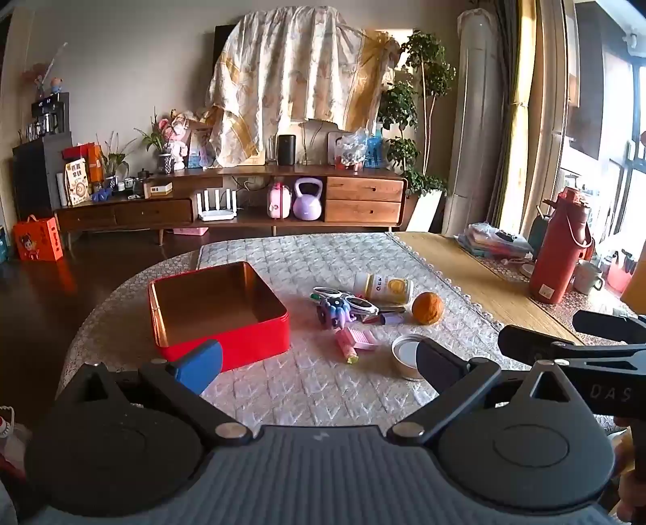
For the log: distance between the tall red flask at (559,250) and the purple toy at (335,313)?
Approx. 51.6 cm
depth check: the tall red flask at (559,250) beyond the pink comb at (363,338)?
Yes
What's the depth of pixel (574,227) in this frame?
Approx. 46.3 cm
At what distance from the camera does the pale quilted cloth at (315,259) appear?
Approx. 69.0 cm
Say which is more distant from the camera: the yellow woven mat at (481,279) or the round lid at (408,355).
The yellow woven mat
